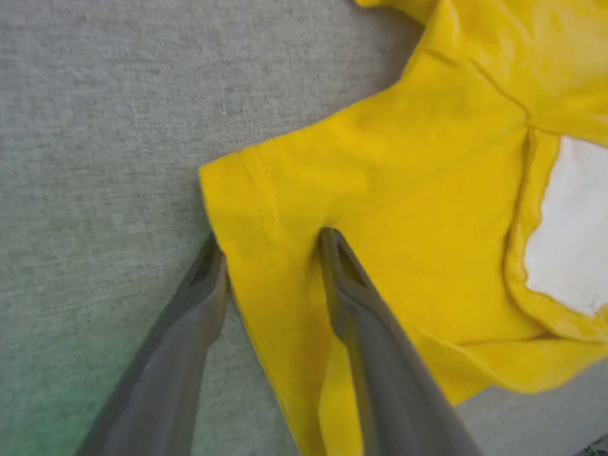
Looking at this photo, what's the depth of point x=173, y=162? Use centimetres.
About 8.1 cm from the camera.
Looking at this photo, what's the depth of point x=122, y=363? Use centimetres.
About 7.9 cm from the camera.
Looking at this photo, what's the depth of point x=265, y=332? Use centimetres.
About 9.7 cm from the camera.
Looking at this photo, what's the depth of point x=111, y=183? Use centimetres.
About 7.6 cm from the camera.
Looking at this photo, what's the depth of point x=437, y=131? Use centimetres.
About 10.5 cm from the camera.
